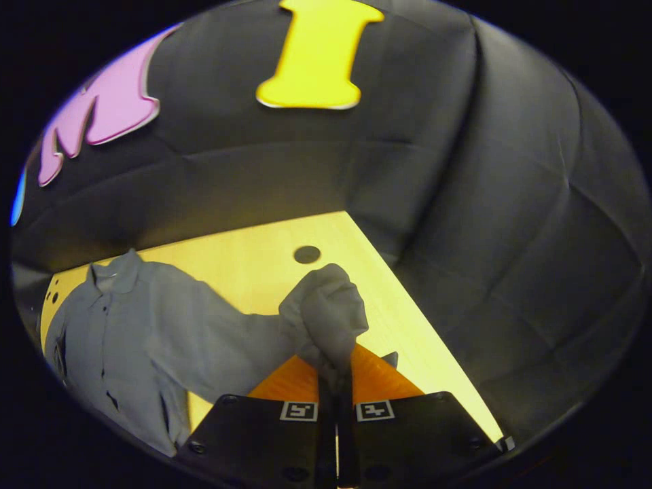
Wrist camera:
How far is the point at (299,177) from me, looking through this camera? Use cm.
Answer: 40.0 centimetres.
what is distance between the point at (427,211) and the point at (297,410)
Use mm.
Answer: 582 millimetres.
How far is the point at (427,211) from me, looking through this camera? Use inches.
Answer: 21.1 inches.
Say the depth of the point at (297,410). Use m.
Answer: 0.058 metres.
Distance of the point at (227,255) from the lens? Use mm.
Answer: 384 millimetres.
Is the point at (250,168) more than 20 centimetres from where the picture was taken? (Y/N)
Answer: Y.
